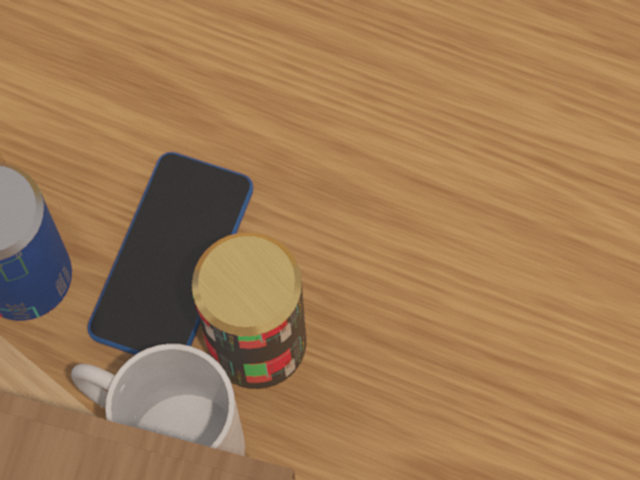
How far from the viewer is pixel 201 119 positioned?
3.899ft

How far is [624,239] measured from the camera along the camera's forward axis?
1.15 metres

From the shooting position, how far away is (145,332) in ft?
3.68

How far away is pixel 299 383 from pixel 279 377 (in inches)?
0.86

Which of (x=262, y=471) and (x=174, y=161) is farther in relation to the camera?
(x=174, y=161)

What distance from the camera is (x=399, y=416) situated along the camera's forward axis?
1.11 meters

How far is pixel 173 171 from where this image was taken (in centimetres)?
116.5

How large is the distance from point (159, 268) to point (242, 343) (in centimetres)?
14.1

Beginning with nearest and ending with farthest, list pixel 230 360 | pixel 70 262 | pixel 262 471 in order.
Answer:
pixel 262 471, pixel 230 360, pixel 70 262

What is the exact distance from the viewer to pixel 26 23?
121.9 cm

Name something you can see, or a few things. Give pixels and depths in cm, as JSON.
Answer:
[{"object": "mug", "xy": [169, 396], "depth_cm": 110.5}, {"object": "can", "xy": [251, 309], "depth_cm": 100.7}]

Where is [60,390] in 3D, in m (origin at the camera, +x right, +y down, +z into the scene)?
(-0.172, 0.099, 1.116)

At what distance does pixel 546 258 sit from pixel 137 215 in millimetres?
280

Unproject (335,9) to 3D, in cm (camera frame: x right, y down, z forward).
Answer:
(1.1, -16.6, 121.8)

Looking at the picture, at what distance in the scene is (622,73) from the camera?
47.06 inches

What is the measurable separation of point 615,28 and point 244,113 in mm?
273

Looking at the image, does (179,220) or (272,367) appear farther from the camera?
(179,220)

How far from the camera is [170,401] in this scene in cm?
110.8
